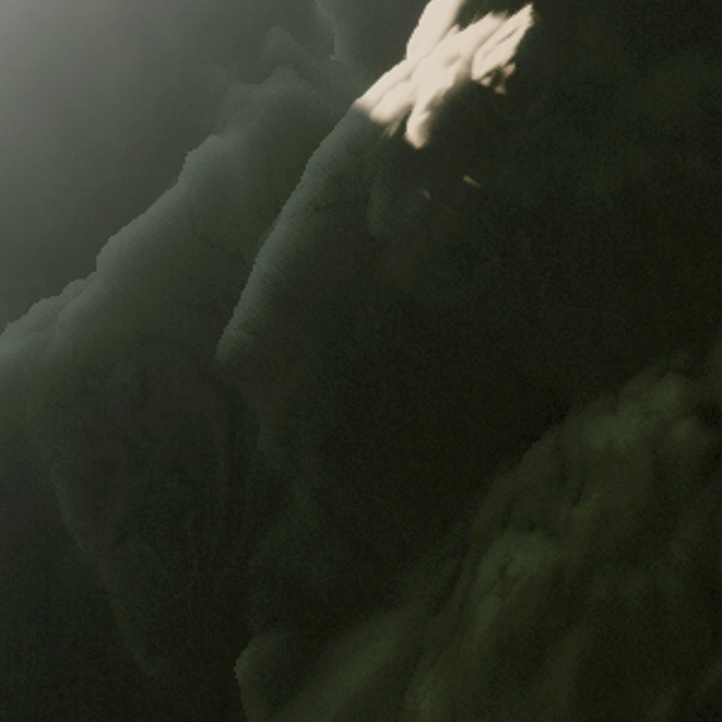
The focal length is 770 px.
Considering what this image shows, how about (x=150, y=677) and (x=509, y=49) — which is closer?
(x=509, y=49)

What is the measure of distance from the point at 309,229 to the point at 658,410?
10.8 meters

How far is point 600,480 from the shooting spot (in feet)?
56.2

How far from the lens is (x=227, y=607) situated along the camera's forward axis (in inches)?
1090

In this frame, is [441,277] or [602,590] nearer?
[602,590]

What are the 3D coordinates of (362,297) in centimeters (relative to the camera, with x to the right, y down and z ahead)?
(-3, -197, 2233)

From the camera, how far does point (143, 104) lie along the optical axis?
4151cm

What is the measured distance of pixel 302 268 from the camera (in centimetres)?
2244

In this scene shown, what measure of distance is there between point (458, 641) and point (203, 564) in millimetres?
9631

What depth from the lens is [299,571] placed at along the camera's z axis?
24.9 m

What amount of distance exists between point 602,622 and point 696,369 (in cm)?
556

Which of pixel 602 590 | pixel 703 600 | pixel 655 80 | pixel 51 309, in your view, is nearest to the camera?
pixel 703 600

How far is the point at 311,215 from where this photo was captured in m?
22.7

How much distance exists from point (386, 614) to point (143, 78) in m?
32.4

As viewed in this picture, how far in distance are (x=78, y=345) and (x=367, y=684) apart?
13.2 metres

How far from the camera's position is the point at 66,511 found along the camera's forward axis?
79.2 ft

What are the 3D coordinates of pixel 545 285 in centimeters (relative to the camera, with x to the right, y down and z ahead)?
(463, -207, 1993)

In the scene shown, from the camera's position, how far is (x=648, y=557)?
1561cm

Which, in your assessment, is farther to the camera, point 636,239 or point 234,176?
point 234,176

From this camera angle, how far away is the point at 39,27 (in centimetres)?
3785

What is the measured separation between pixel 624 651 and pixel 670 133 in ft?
38.3

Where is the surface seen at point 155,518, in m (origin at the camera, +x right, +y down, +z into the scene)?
(-6.33, 4.58, 24.23)

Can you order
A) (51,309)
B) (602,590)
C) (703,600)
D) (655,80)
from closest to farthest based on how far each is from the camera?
1. (703,600)
2. (602,590)
3. (655,80)
4. (51,309)
